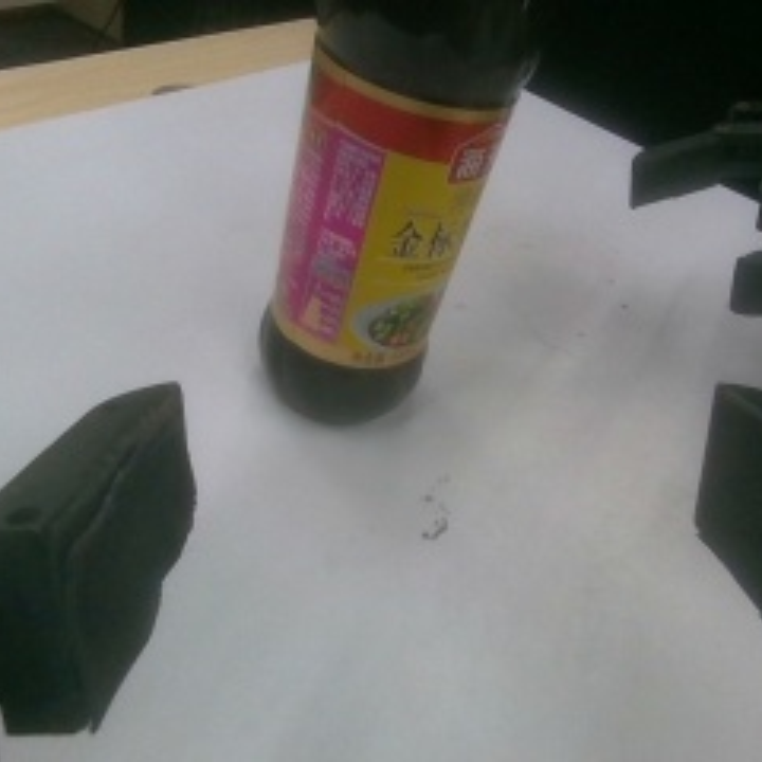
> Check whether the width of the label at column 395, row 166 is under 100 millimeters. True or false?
true
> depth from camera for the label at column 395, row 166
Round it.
0.19 meters
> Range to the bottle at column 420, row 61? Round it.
0.17 meters
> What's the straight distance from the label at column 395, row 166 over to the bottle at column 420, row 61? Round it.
0.03 meters
